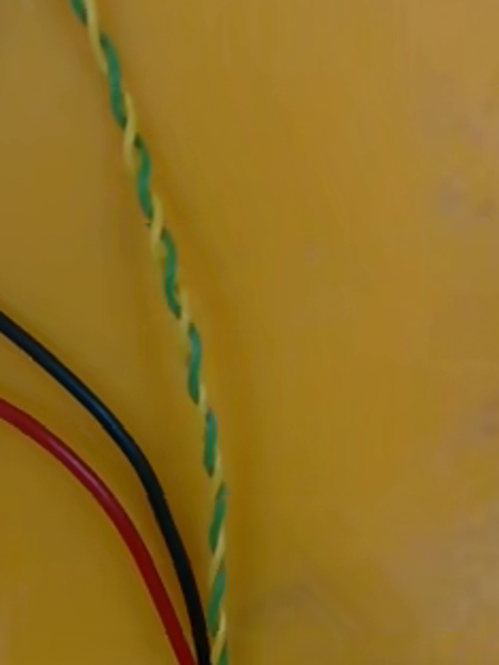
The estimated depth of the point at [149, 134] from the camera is 0.09 m.
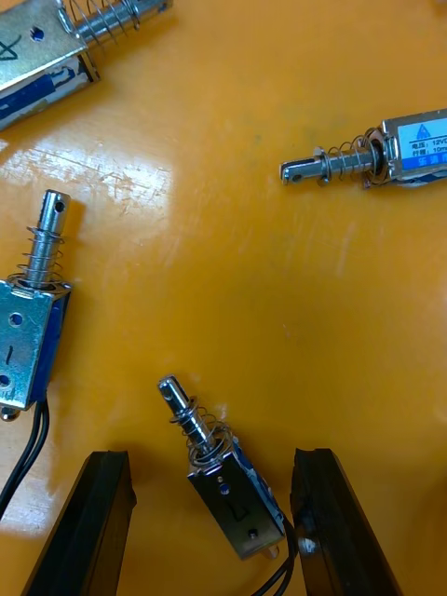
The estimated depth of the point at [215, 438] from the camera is 0.10 m.
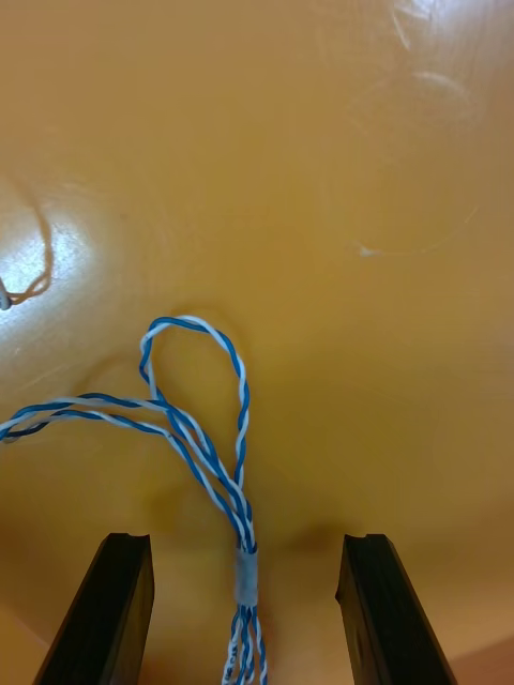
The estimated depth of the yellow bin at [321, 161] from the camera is 0.08 m.
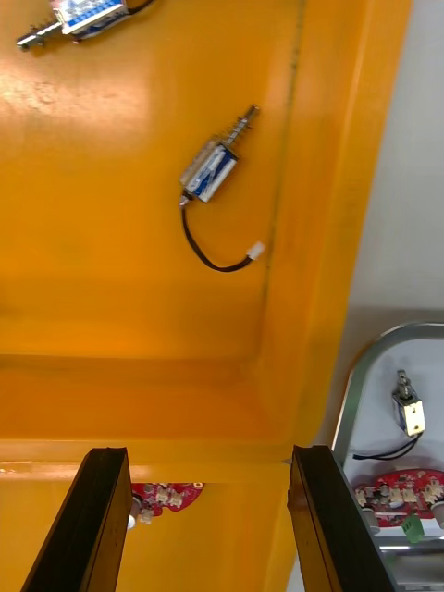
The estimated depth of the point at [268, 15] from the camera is 0.17 m.
